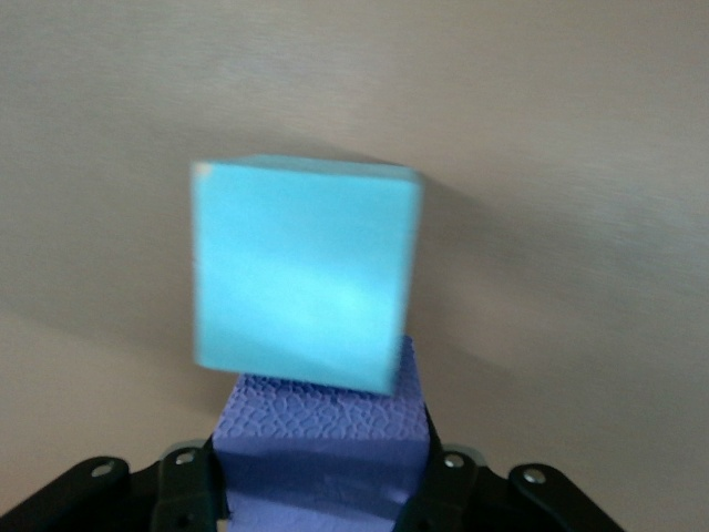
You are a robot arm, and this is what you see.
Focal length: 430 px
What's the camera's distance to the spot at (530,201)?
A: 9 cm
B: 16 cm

B

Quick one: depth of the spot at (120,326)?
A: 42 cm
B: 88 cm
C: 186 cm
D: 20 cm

D

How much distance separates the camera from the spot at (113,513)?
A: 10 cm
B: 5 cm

A

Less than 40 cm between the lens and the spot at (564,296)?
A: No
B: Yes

B

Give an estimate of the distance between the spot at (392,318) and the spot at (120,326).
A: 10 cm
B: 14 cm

B

